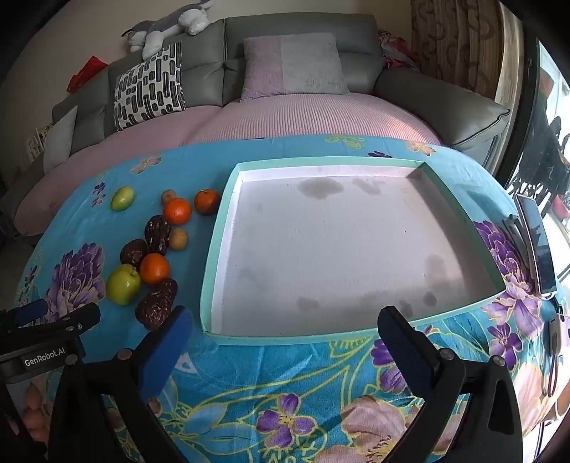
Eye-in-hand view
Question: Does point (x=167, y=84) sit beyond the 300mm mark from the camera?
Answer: yep

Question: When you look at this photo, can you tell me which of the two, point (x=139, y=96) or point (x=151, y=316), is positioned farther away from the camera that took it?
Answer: point (x=139, y=96)

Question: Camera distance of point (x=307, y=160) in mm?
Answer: about 290mm

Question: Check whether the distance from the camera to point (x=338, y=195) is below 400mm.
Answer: yep

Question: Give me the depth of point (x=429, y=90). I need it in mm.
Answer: about 482mm

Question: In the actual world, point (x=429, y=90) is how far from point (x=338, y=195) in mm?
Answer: about 663mm

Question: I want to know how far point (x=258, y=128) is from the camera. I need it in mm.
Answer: about 473mm

